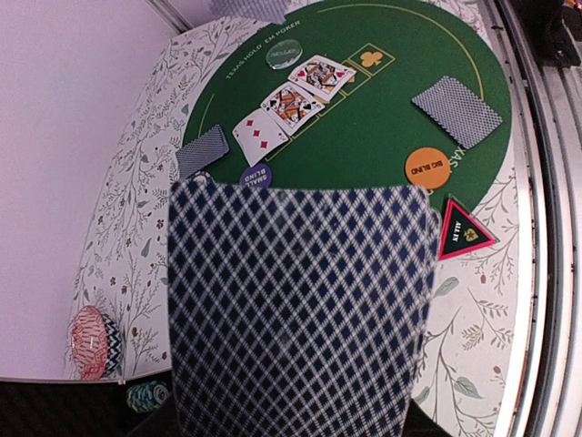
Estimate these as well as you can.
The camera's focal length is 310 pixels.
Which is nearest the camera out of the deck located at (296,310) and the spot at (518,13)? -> The deck located at (296,310).
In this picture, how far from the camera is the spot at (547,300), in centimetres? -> 22.4 cm.
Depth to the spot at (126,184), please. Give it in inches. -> 20.9 in.
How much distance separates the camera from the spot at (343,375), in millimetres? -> 56 mm.
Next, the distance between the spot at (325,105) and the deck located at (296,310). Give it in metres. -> 0.367 m.
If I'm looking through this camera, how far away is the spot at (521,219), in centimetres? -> 24.8 cm.
